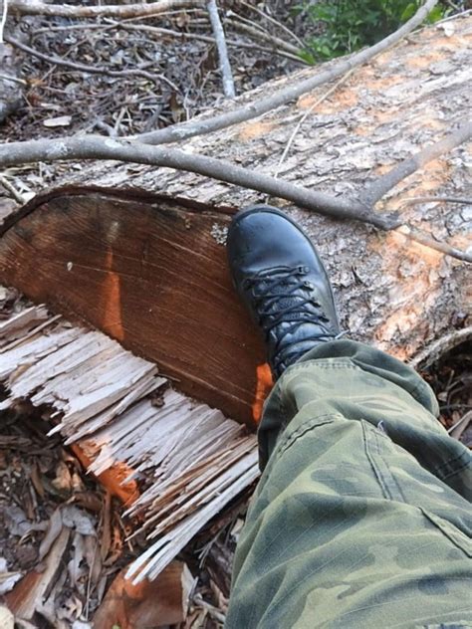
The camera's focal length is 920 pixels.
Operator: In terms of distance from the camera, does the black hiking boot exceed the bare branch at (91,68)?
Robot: nope
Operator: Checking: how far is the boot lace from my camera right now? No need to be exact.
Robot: 1.06 m
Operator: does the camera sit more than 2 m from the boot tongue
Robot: nope
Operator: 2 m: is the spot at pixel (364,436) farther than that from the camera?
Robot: nope
